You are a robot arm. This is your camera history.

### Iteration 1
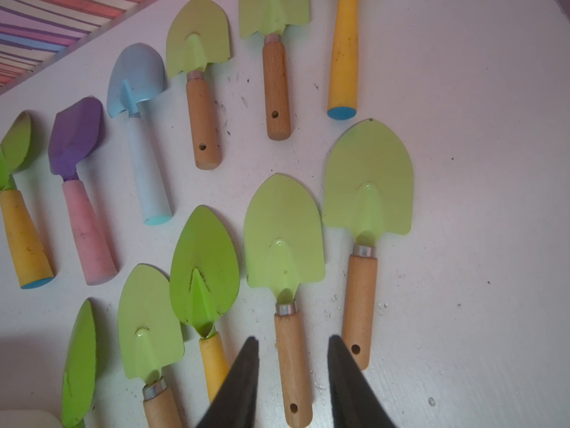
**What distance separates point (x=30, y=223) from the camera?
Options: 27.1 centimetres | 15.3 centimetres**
27.1 centimetres


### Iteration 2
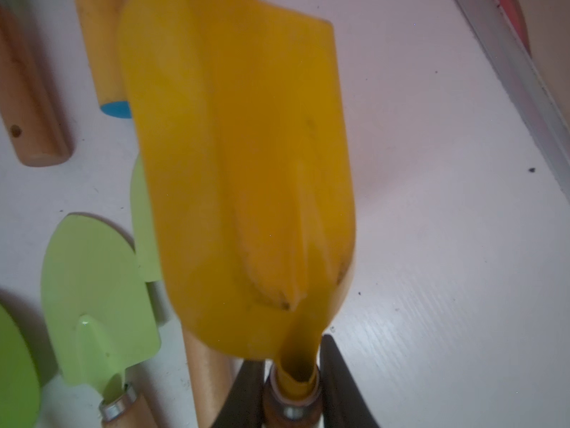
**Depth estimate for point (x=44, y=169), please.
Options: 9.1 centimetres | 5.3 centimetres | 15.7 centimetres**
15.7 centimetres


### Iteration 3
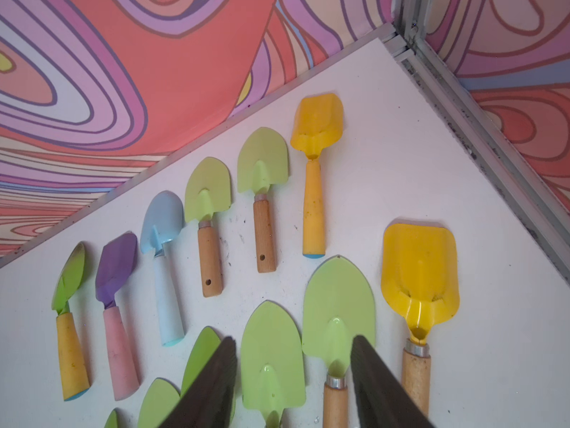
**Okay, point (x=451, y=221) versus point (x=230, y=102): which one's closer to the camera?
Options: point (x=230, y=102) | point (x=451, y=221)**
point (x=451, y=221)

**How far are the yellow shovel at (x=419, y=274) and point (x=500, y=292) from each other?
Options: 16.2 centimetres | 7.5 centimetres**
7.5 centimetres

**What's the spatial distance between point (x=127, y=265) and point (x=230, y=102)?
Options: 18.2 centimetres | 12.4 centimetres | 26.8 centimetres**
26.8 centimetres

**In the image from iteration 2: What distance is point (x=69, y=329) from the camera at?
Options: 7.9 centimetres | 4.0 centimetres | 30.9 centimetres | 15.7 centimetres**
15.7 centimetres

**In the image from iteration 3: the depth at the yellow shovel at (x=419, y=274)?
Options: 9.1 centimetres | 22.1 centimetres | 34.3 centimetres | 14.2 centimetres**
22.1 centimetres

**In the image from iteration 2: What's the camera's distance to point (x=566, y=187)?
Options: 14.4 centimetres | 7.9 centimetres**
14.4 centimetres

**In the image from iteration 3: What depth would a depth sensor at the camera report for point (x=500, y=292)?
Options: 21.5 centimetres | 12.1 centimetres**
21.5 centimetres

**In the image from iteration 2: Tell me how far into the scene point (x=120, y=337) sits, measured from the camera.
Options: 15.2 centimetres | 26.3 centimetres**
15.2 centimetres

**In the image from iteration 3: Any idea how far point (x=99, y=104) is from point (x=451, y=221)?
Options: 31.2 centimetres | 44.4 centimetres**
44.4 centimetres

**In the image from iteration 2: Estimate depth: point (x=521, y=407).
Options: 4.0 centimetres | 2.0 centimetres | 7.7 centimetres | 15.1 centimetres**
15.1 centimetres

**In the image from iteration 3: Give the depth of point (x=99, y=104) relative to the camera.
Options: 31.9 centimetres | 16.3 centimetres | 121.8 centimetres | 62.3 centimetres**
31.9 centimetres

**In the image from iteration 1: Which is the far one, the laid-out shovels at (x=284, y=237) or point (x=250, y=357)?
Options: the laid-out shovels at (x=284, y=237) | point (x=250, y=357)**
the laid-out shovels at (x=284, y=237)

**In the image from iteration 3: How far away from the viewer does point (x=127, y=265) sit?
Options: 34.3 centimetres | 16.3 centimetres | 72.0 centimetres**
34.3 centimetres

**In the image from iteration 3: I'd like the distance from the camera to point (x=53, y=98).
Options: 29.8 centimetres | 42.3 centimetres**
29.8 centimetres

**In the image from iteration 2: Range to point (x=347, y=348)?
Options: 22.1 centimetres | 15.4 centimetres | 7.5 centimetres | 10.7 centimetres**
15.4 centimetres

